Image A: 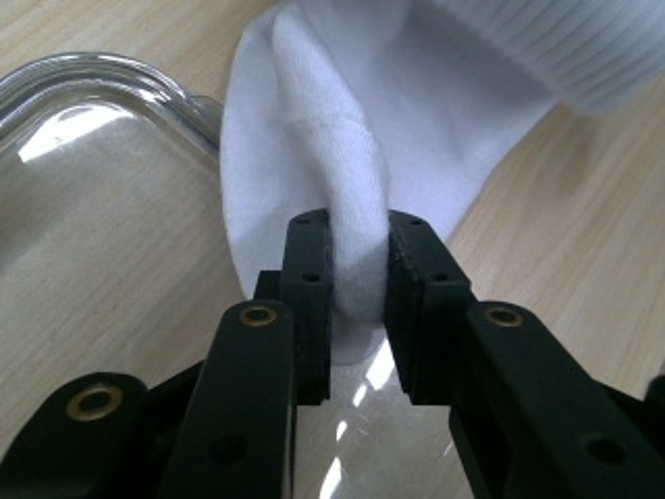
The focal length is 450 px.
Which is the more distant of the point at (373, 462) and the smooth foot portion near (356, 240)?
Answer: The point at (373, 462)
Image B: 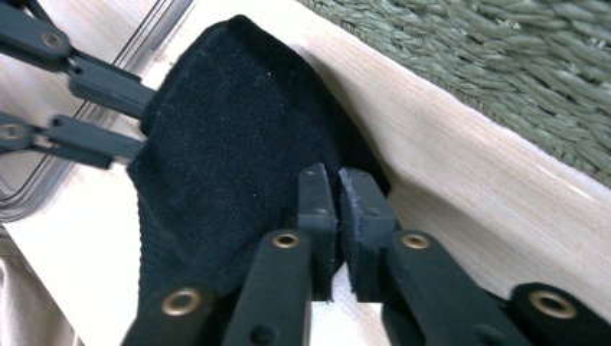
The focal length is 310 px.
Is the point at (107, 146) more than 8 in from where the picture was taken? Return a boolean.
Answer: False
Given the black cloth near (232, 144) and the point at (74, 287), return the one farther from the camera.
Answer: The point at (74, 287)
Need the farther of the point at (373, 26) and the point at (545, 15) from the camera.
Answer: The point at (373, 26)
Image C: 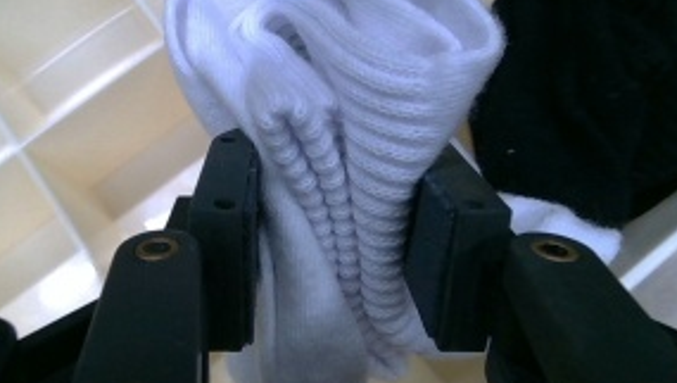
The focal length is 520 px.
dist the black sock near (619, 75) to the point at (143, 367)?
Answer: 4.5 in
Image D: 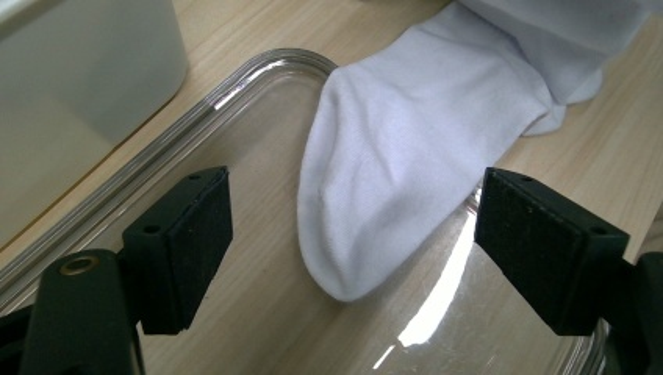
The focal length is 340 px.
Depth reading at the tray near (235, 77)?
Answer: 6.2 in
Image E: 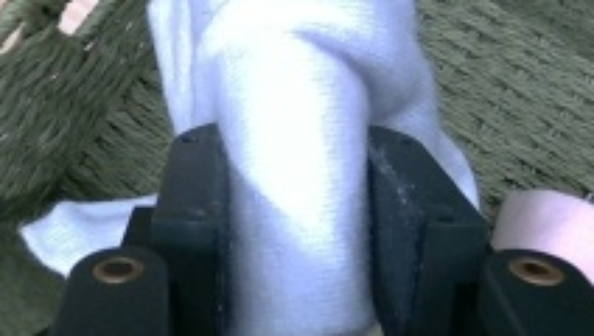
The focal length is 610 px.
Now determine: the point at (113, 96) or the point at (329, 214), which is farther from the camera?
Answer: The point at (113, 96)
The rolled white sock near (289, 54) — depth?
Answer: 3.5 in
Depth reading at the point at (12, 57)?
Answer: 6.5 in
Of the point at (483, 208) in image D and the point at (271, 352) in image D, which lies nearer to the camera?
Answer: The point at (483, 208) in image D
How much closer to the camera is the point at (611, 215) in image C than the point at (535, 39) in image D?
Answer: 2.0 in
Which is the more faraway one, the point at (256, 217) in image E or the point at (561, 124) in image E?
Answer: The point at (561, 124) in image E
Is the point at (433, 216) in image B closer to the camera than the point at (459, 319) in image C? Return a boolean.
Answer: False
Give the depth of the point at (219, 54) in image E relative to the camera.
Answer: 3.6 in
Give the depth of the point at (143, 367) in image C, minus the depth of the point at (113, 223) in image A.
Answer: -2.6 in
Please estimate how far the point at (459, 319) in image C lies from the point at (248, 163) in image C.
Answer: 1.7 in
